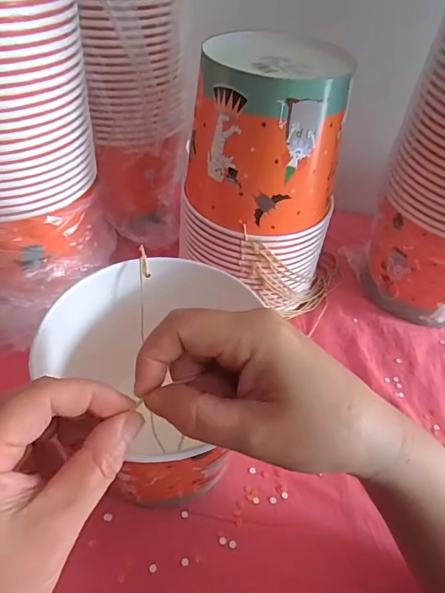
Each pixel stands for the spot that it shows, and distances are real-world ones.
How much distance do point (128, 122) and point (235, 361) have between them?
33.9 cm

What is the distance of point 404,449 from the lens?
0.19m

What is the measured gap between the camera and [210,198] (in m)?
0.39

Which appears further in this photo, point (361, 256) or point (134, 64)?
point (361, 256)

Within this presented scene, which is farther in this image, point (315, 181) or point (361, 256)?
point (361, 256)

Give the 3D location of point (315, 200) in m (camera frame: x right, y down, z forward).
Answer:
(0.087, -0.090, 0.388)

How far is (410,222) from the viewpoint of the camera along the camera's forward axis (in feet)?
1.39

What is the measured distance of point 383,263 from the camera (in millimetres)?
477

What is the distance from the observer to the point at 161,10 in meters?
0.40

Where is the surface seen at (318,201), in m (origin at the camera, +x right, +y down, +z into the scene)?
(0.091, -0.090, 0.392)

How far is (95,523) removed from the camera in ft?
1.03

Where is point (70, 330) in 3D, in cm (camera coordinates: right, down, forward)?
(-11.2, 2.5, 30.6)

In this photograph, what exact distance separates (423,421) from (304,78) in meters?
0.33

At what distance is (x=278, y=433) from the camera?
172mm

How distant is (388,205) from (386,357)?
164 mm

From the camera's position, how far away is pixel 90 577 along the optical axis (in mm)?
292

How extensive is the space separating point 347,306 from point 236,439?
0.36m

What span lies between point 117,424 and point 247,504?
203 mm

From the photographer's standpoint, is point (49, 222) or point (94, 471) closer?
point (94, 471)

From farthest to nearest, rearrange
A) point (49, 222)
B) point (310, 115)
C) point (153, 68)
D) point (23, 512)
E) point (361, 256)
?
point (361, 256) → point (153, 68) → point (49, 222) → point (310, 115) → point (23, 512)

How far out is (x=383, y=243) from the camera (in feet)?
1.54

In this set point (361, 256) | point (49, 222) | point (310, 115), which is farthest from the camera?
point (361, 256)

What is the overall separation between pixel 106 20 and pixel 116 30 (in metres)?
0.01
